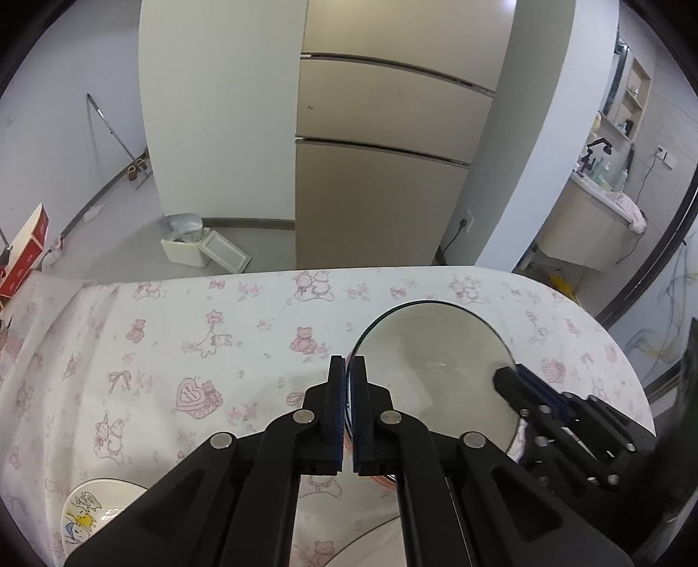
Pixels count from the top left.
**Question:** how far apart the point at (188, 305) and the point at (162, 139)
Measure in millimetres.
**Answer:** approx 1332 mm

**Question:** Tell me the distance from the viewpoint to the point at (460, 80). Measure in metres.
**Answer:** Maybe 0.478 m.

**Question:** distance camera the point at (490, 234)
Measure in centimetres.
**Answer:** The point at (490, 234) sits about 96.5 cm away.

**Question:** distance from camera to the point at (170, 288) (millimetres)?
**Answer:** The camera is 255 mm from the point at (170, 288).

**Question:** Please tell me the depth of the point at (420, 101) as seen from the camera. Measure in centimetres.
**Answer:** Estimated at 53.7 cm.

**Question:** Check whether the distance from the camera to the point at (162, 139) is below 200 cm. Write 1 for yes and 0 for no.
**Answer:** 1

